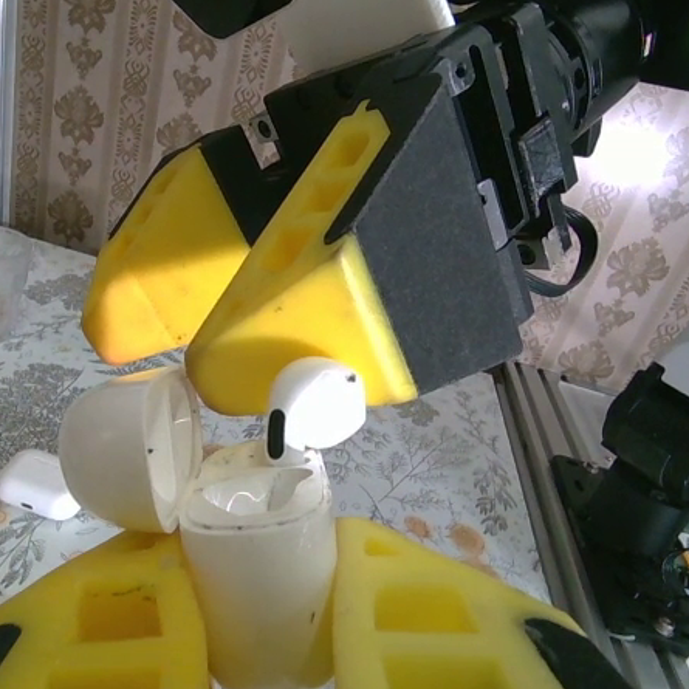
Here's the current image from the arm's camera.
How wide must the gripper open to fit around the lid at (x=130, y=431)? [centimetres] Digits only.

1.9

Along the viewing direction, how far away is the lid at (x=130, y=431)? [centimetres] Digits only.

7.7

